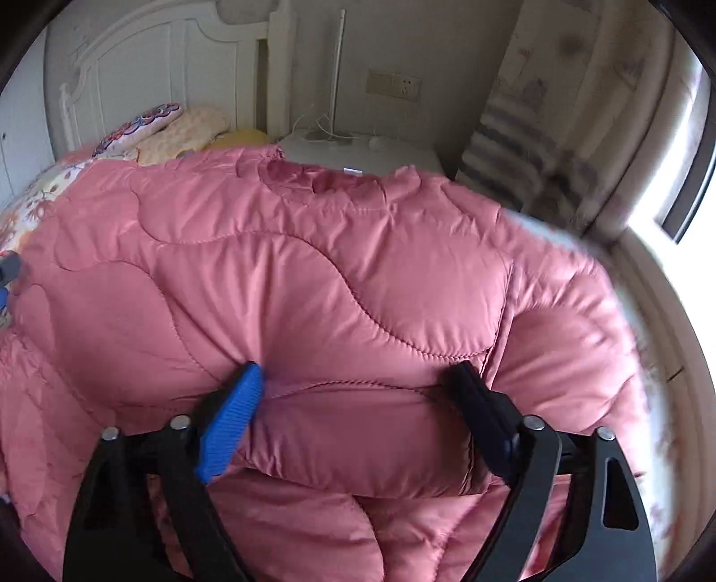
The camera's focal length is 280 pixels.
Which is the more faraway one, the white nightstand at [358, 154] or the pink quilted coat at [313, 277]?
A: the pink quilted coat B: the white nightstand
B
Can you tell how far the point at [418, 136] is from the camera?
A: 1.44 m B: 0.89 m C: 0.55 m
B
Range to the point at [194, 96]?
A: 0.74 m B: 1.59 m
A
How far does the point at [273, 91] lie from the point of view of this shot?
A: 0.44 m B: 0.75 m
B
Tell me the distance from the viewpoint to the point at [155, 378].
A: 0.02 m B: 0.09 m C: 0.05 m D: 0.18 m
B
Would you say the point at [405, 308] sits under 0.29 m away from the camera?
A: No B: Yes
B
